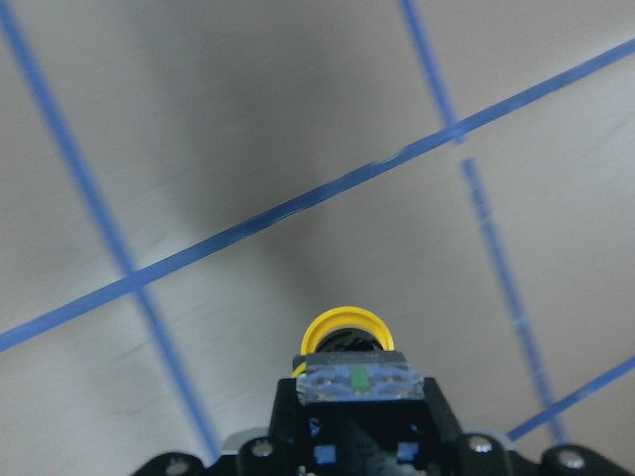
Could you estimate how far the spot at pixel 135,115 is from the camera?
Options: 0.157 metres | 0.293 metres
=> 0.293 metres
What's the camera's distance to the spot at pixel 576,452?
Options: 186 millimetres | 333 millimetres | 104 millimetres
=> 104 millimetres
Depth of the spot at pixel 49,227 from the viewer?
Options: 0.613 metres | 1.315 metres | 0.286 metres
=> 0.286 metres
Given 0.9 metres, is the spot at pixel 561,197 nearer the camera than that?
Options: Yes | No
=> Yes
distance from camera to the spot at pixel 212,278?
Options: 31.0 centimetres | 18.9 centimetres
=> 31.0 centimetres
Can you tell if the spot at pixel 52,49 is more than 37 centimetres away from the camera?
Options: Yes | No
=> No
